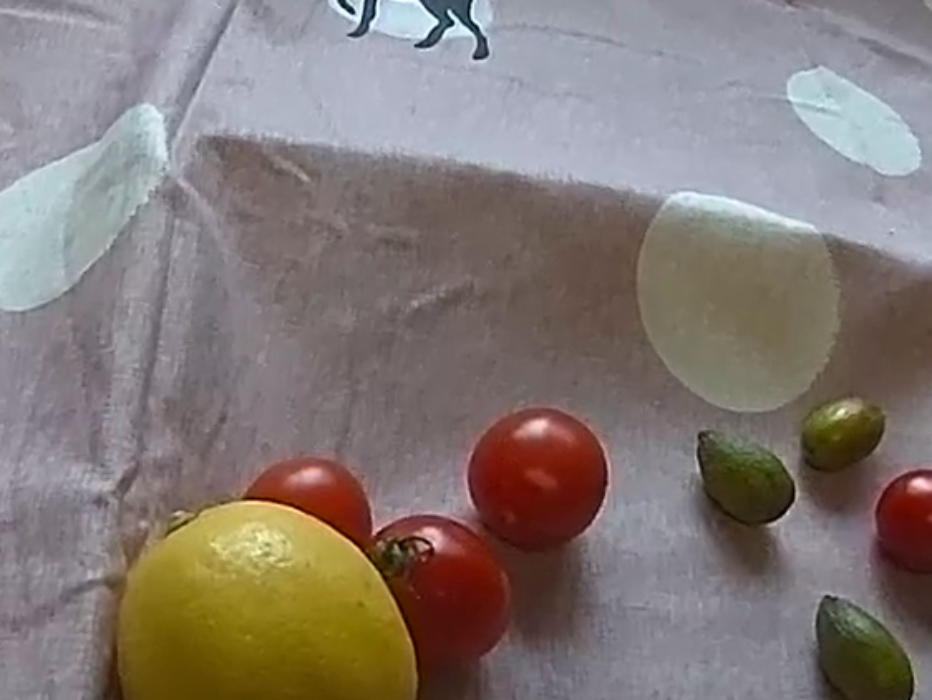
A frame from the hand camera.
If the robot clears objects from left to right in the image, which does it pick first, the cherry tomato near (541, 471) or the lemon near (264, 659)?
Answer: the lemon
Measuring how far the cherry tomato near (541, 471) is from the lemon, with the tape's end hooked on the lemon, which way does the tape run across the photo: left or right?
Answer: right
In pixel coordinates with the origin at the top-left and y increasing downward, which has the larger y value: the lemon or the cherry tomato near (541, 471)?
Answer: the lemon
